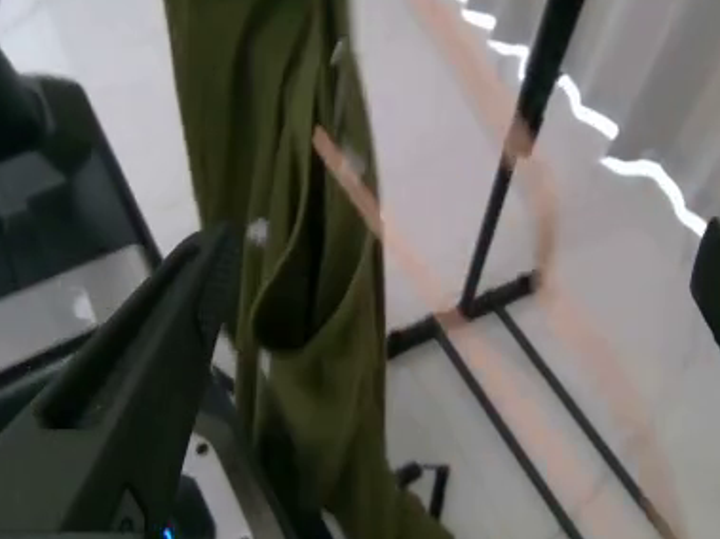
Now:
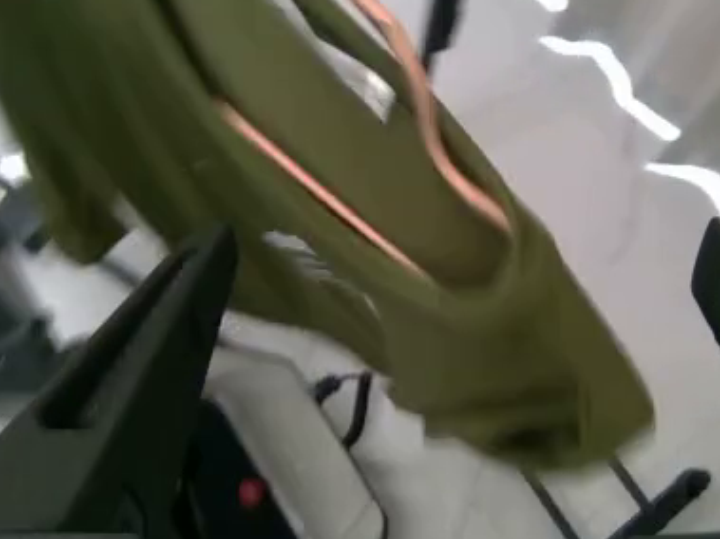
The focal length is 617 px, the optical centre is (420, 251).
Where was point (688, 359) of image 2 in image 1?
out of view
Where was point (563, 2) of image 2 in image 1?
[617, 126]
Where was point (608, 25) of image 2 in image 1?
[661, 146]
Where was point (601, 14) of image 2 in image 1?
[654, 136]
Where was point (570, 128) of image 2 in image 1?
[630, 239]
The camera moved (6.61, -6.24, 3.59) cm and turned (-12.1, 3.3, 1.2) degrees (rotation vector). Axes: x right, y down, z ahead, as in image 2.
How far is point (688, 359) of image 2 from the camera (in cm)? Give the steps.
In image 1: out of view, so can't triangulate
Estimated depth ~ 118.6 cm
